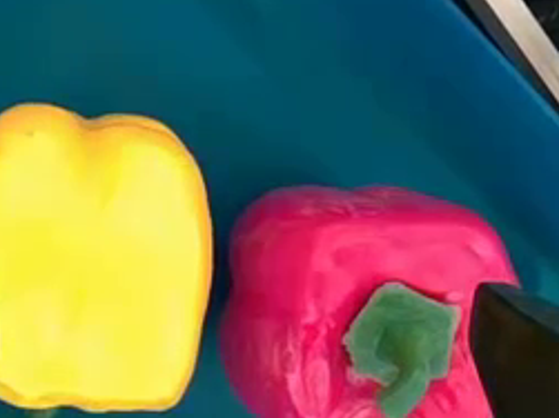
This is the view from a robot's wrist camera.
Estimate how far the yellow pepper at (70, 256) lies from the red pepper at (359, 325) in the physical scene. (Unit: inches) It's about 3.0 inches.
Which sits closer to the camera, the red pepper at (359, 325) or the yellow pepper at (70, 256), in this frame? The nearer one is the yellow pepper.
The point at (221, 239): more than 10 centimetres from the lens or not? Yes.
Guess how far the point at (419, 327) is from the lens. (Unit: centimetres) That's 18.6 centimetres.
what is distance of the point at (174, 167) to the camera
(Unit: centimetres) 16.4 centimetres.
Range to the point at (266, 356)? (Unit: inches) I'd say 7.6 inches.
